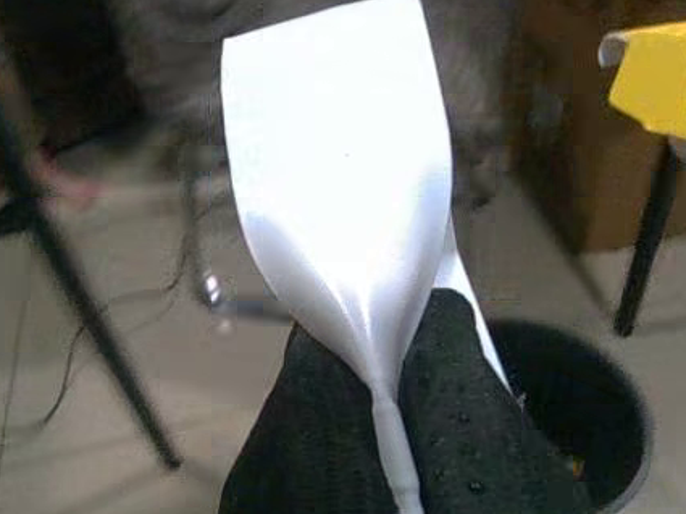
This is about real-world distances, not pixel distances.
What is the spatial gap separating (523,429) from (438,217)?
0.029 m

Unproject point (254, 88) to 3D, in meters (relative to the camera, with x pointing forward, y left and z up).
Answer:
(0.096, 0.013, 0.024)

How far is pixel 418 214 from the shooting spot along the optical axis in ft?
0.276

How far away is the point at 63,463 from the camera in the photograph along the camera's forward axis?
3.048ft

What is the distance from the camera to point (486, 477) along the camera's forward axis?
6.1cm

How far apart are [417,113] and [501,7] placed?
3.020ft

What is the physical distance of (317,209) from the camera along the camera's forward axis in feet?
0.276

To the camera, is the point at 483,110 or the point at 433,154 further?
the point at 483,110

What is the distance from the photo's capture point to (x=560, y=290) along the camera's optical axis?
1.062m

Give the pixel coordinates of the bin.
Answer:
[573,403]

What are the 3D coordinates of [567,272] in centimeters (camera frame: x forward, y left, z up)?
(108.8, -36.6, -2.6)

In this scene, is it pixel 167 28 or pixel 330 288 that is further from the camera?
pixel 167 28

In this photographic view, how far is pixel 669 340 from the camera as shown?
0.978 metres

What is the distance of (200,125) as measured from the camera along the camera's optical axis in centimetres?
84.7

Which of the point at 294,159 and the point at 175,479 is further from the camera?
the point at 175,479

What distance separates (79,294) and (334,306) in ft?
2.187

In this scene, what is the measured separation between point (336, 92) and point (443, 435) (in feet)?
0.165

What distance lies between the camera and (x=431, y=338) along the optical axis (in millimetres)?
78
